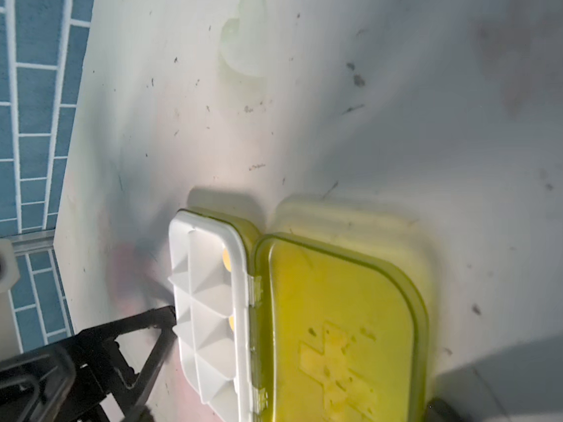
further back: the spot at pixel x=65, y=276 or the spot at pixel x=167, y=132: spot at pixel x=65, y=276
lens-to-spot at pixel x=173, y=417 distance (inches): 10.5
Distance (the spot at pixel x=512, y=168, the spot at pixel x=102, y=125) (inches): 12.4
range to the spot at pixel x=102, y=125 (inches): 11.8
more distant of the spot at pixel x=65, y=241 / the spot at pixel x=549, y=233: spot at pixel x=65, y=241
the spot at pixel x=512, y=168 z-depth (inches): 2.9
